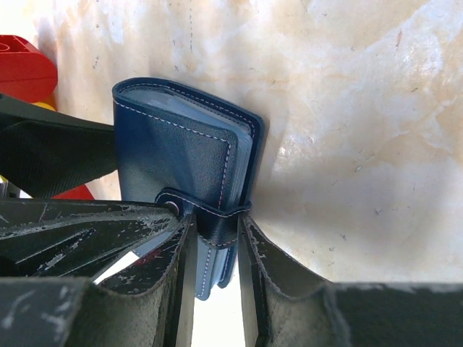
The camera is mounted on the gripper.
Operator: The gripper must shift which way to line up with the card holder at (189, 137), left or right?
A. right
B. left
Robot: B. left
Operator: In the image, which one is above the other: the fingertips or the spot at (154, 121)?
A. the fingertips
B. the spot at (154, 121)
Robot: B. the spot at (154, 121)
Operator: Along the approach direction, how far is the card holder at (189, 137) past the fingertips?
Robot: 0.016 m.
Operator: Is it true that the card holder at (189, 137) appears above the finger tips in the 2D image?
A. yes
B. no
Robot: A. yes
